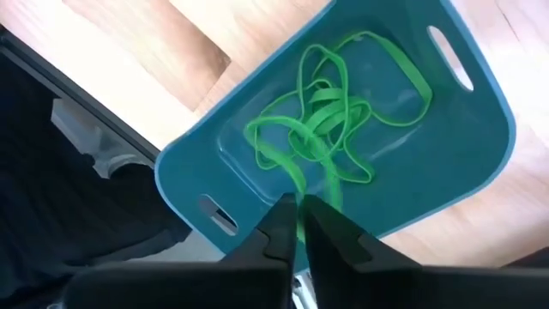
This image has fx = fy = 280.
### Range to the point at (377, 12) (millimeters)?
Approximately 132 mm

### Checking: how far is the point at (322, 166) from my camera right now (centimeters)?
Approximately 18.0 cm

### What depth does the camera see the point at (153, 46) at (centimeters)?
Approximately 17.5 cm

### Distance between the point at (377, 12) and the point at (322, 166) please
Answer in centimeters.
Approximately 9.2 cm

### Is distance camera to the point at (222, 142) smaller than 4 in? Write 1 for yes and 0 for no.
0

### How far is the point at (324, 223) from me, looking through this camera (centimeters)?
Approximately 7.8 cm

